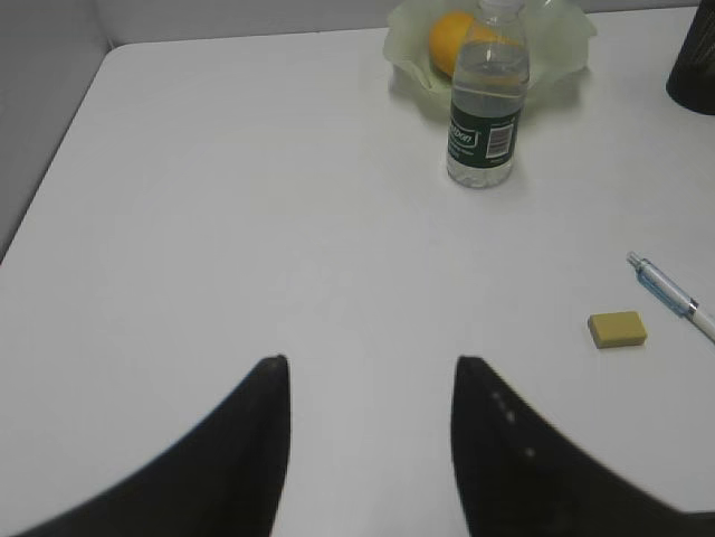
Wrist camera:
the surface at (x=438, y=113) depth (from camera): 0.562m.
distance between the surface at (x=179, y=159) and the surface at (x=116, y=320): 0.185m.
further back: the surface at (x=179, y=159) or the surface at (x=116, y=320): The surface at (x=179, y=159).
the surface at (x=632, y=367) range from camera: 0.372m.
viewer distance to the surface at (x=358, y=224): 0.470m.
the surface at (x=657, y=420) observed depth: 0.348m.
